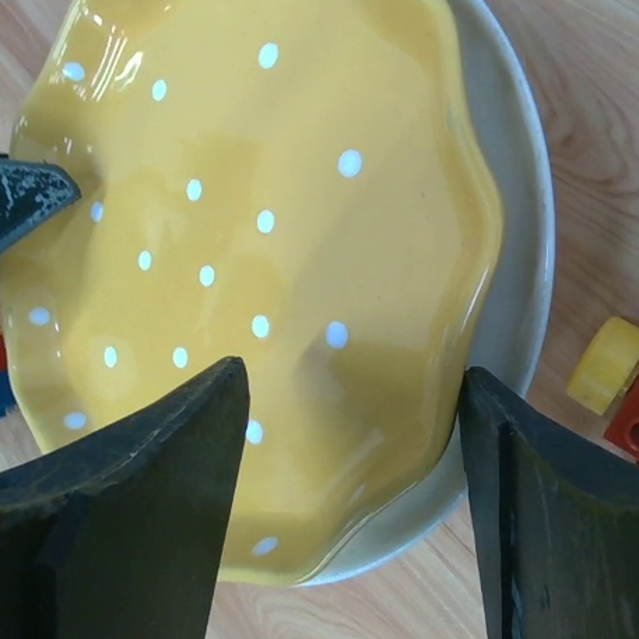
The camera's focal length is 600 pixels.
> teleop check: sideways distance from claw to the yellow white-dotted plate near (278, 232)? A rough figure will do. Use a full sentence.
Lining my fingers up with the yellow white-dotted plate near (278, 232) takes a sideways move of 0.02 meters to the left.
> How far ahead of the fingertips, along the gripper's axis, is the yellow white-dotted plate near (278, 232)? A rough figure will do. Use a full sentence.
The forward offset of the yellow white-dotted plate near (278, 232) from the gripper's fingertips along the gripper's axis is 0.04 meters.
